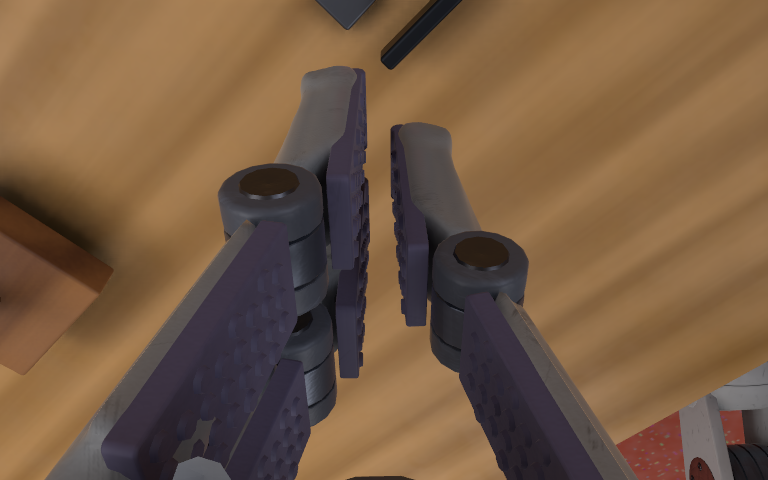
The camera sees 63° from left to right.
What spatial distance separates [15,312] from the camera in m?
0.355

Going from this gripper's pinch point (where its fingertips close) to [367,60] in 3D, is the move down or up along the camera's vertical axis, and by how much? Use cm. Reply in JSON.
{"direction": "up", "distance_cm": 8.0}

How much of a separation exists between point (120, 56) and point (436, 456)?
353 millimetres

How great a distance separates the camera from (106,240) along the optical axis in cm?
37.3

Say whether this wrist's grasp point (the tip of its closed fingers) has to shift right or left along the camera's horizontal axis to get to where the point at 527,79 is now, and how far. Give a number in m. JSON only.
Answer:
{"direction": "right", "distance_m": 0.074}

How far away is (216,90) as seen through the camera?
1.057ft

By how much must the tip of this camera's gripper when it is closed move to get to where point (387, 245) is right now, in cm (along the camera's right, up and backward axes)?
(0.3, -1.3, -24.2)

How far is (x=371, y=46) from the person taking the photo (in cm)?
31.0

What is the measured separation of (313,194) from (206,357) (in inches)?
1.22

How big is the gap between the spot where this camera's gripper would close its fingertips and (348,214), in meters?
0.035

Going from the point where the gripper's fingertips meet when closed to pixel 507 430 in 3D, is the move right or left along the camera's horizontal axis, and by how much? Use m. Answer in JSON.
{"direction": "right", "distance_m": 0.017}

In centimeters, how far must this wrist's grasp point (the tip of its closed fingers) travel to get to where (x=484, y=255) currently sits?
4.1

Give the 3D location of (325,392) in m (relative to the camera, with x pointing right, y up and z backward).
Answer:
(-0.010, -0.026, -0.109)

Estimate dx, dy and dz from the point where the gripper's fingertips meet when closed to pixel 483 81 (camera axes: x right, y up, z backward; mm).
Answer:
(52, 71, -187)

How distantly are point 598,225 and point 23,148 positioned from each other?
12.78 inches

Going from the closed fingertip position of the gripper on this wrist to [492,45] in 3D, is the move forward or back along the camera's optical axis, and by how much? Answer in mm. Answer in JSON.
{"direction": "forward", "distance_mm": 177}

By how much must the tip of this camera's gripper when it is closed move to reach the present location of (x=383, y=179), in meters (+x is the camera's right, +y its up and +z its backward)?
(0.001, 0.024, -0.218)

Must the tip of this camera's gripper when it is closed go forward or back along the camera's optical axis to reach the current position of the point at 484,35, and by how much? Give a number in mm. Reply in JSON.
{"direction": "forward", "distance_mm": 174}

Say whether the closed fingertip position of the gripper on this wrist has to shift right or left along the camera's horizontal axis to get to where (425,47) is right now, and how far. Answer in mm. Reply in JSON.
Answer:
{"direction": "right", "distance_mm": 21}

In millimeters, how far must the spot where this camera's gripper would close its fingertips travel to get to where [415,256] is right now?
33
